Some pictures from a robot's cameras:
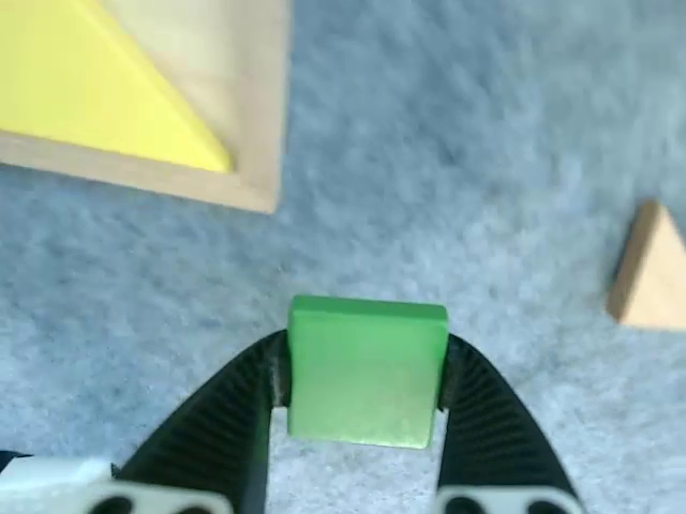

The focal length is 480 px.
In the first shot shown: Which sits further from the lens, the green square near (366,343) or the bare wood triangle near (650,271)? The bare wood triangle.
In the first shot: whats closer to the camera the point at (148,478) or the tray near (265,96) The point at (148,478).
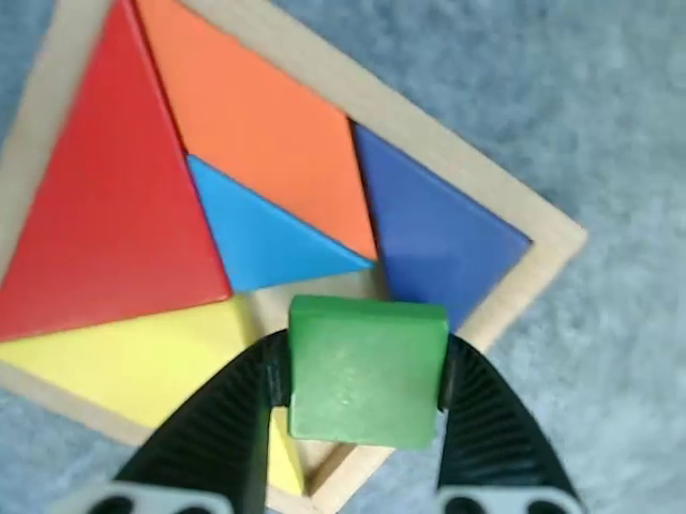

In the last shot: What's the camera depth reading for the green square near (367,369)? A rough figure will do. 11 centimetres.
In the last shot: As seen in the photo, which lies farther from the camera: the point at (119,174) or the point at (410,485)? The point at (410,485).
